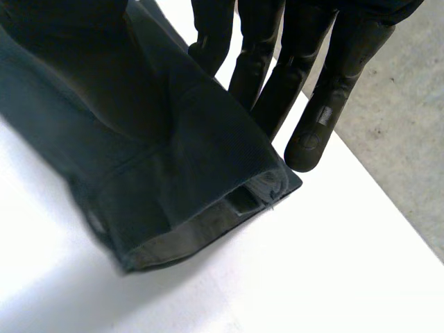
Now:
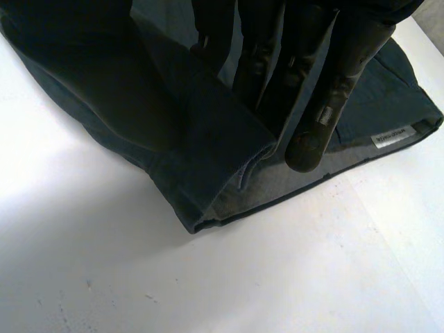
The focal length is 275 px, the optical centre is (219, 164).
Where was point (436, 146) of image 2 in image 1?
[310, 216]
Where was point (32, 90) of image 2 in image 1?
out of view
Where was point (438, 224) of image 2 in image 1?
[305, 299]
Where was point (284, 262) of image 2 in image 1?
out of view
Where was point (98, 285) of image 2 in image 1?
out of view
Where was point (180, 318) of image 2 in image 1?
out of view
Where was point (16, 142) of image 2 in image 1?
out of view
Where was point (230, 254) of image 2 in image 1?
out of view
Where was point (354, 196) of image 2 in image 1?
[217, 292]
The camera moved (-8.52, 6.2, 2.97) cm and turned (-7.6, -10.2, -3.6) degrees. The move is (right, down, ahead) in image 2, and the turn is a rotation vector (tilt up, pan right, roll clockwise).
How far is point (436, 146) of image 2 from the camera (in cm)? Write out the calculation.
Match in image 1: (310, 216)
Lens distortion: small
Without the rotation = (310, 216) rotated by (7.6, 10.2, 3.6) degrees = (363, 189)
Disparity in x = 363 - 436 = -73 px
Pixels from centre = 363 - 219 = 144 px
Depth = (focal length * move right - pixels from centre * move ahead) / disparity = (275 * (-8.52) - 144 * 2.97) / (-73) = (-2343 - 427.68) / (-73) = -2770.68 / (-73) = 38.0 cm
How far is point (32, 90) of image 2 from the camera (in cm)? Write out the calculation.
Match in image 1: out of view, so can't triangulate
Estimated depth ≈ 16.2 cm
